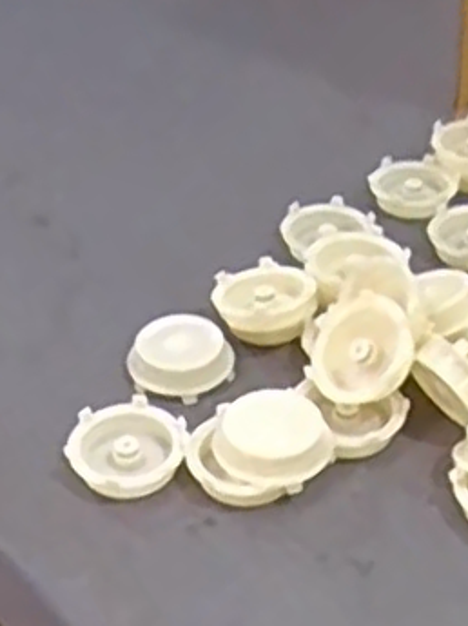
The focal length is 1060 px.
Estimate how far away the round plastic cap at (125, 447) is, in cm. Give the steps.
Opposite edges: (63, 447), (183, 447)
True span ≈ 6.1 cm
Span in the image = 183 − 63 = 120 px
Distance from the camera = focal length × true span ÷ span in the image = 1060 × 6.1 ÷ 120 = 53.9 cm
